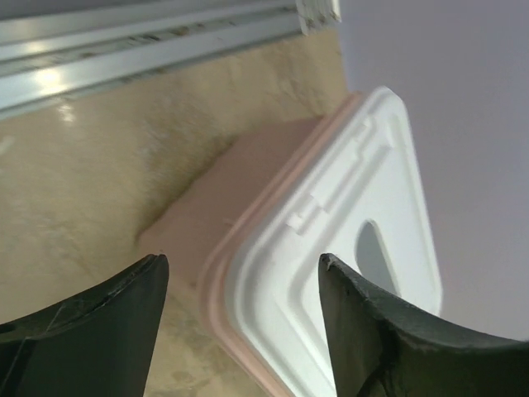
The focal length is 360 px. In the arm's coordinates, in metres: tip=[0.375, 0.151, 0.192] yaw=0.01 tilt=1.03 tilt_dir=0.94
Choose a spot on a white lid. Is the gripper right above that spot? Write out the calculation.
White lid: pixel (359, 189)
Going straight down, the gripper lands at: (85, 221)
Error right in the picture ≈ 0.120 m
Error up in the picture ≈ 0.027 m
Picture right, in the arm's axes = (cos(yaw), sin(yaw)) = (cos(0.01), sin(0.01)) = (1.000, 0.010)
Picture up, in the arm's axes = (-sin(yaw), cos(yaw)) = (-0.010, 1.000)
Move = error right × picture right + error up × picture up = 0.120 × (1.000, 0.010) + 0.027 × (-0.010, 1.000) = (0.120, 0.028) m
Goal = tip + move = (0.375, 0.151) + (0.120, 0.028) = (0.495, 0.179) m
Length of the move = √(0.120² + 0.028²) = 0.123 m
Lined up (within 0.02 m)? 0.123 ≥ 0.02, so no
